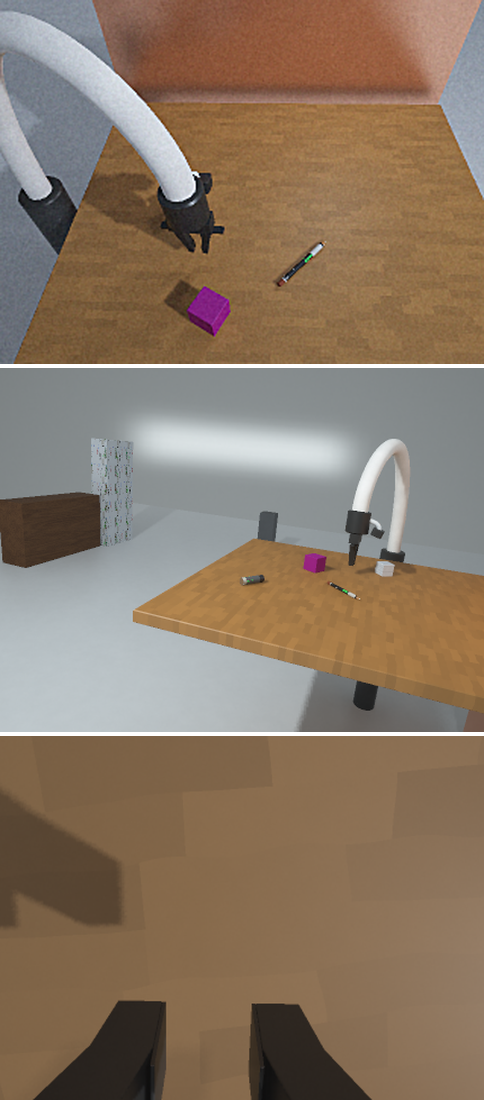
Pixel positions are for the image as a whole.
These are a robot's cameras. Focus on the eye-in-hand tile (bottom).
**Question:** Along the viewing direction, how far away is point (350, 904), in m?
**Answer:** 0.138m

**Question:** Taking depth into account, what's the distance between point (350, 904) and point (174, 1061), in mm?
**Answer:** 60mm

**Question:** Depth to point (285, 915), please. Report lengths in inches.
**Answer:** 5.4in

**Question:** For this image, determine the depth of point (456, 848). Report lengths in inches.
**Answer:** 5.4in

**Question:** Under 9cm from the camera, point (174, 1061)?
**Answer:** nope

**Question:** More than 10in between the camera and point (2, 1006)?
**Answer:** nope

